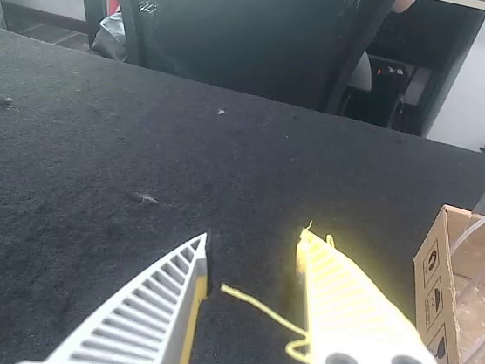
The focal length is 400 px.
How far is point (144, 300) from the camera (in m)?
0.10
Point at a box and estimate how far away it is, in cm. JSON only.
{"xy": [438, 273], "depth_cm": 23.6}
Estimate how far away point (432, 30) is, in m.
1.37
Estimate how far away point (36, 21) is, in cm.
207.4
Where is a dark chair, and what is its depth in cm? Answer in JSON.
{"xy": [246, 21], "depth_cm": 64.4}
